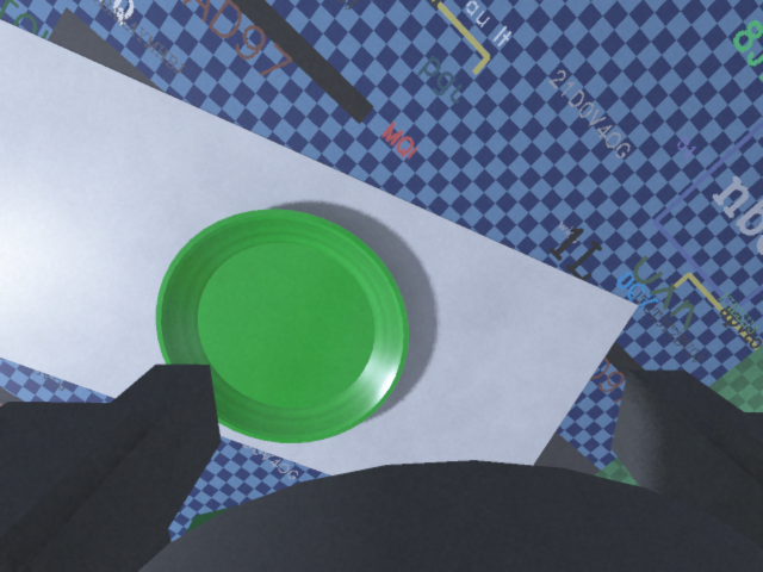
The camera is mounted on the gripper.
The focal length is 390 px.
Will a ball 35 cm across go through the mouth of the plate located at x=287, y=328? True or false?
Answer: False
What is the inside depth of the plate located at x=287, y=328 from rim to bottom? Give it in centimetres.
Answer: 1
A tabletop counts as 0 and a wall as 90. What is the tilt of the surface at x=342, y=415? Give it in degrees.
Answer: 29
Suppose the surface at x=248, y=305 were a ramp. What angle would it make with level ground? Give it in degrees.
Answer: 0
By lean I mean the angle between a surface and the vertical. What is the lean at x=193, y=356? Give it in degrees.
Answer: 62
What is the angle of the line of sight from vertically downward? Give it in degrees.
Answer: 16
